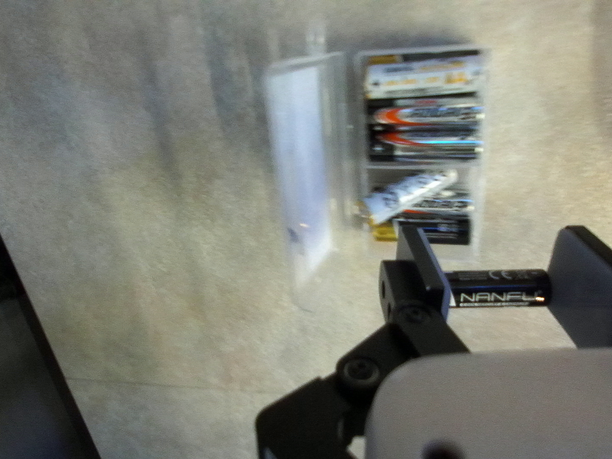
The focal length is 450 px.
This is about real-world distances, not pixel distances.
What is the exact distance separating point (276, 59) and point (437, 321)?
0.552 feet

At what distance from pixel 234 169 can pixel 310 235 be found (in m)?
0.093

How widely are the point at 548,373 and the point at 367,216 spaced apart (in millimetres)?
139

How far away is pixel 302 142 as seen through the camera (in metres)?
0.175

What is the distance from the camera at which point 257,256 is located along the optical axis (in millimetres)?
278

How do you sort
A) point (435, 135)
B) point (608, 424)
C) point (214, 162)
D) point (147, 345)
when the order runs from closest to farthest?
1. point (608, 424)
2. point (435, 135)
3. point (214, 162)
4. point (147, 345)

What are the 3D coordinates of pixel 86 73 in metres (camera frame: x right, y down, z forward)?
(-0.126, -0.089, 0.261)

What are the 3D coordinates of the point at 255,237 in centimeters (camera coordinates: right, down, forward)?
(-3.1, 0.5, 27.4)

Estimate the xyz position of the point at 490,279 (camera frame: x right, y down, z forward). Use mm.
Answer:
(64, 17, 153)

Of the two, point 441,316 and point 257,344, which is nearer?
point 441,316

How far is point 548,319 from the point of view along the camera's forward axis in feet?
0.797

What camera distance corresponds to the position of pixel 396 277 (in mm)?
136

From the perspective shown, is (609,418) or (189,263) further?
(189,263)

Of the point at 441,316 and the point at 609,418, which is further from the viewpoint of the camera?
the point at 441,316

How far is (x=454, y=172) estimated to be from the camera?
0.224 m

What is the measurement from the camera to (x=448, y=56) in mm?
187

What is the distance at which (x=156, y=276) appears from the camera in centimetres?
30.7

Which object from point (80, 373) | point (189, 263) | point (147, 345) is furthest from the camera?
point (80, 373)

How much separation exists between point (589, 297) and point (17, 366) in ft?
1.435

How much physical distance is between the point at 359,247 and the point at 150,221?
0.446 ft

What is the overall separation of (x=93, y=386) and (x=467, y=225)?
0.326 meters

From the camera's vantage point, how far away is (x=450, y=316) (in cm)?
25.9

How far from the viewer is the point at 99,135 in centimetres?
27.5
